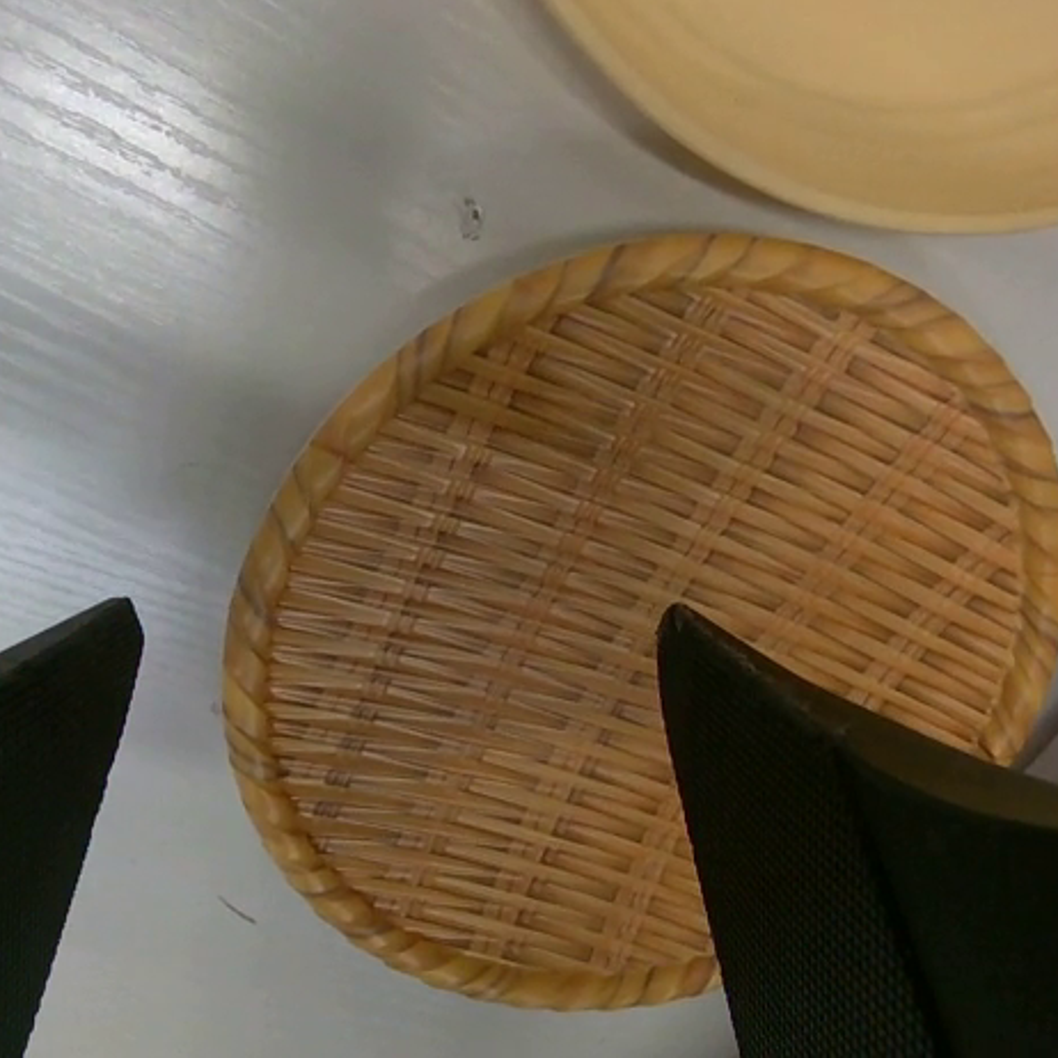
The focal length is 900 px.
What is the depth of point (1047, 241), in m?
0.181
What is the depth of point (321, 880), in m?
0.191
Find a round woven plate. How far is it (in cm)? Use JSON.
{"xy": [745, 429], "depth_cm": 17.5}
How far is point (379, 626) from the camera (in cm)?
18.0
